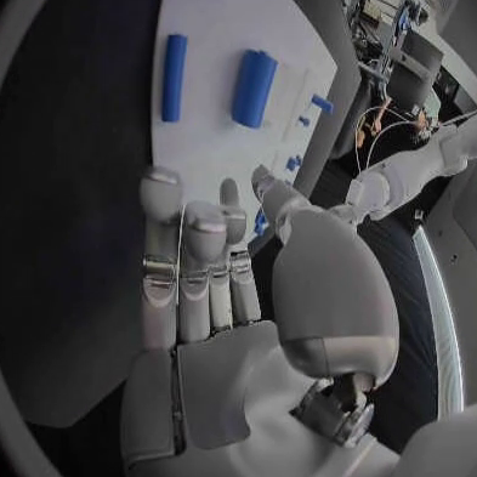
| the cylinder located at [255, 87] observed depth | 12.8 cm. |
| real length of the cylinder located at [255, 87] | 6.0 cm. |
